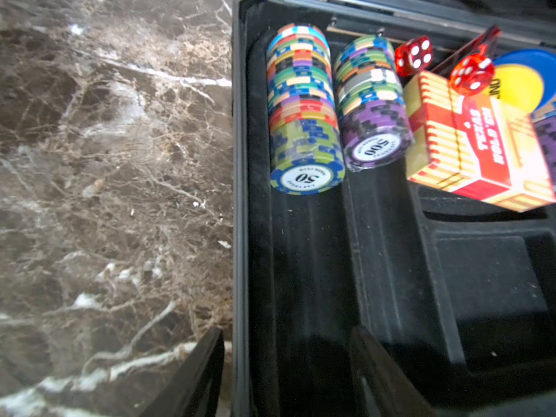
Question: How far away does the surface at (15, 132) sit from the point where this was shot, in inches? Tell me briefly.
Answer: 5.2 inches, roughly.

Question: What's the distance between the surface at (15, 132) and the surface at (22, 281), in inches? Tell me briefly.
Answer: I'd say 3.1 inches.

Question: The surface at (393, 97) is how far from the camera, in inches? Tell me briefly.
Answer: 4.8 inches.

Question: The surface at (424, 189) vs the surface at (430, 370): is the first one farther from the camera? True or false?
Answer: True.

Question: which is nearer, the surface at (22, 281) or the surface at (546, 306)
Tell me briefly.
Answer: It looks like the surface at (22, 281) is nearer.

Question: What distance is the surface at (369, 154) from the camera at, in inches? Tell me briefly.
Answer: I'd say 5.1 inches.

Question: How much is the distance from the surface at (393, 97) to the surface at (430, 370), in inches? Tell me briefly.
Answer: I'd say 5.1 inches.

